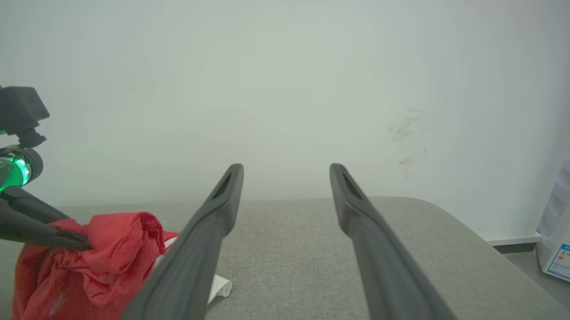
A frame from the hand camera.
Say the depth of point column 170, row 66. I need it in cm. Around 55.2 centimetres.
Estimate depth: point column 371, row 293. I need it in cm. Depth: 6.2 centimetres.
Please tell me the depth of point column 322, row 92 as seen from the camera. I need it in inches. Point column 322, row 92 sits about 22.4 inches away.
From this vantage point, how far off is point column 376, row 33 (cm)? About 52.4 centimetres.
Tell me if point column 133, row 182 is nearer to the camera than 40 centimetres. No
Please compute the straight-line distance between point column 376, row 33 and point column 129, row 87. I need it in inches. Estimated: 25.7 inches.
